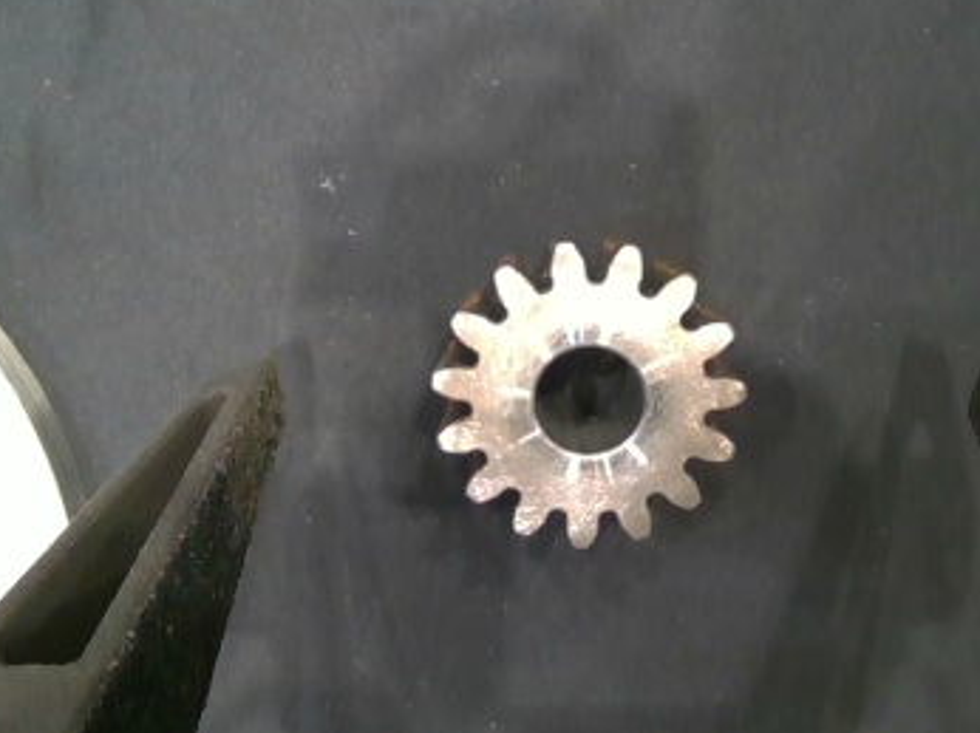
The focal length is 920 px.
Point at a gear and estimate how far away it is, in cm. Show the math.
Location: (590, 315)
Edges: (559, 244), (610, 514)
Size in pixels = √((610 - 559)² + (514 - 244)²) = 275 px
Real size ≈ 3.7 cm
Distance from the camera = focal length · real size / size in pixels = 920 · 3.7 / 275 = 12.4 cm
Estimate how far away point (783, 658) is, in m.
0.161
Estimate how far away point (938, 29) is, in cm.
13.6
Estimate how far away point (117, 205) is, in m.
0.140
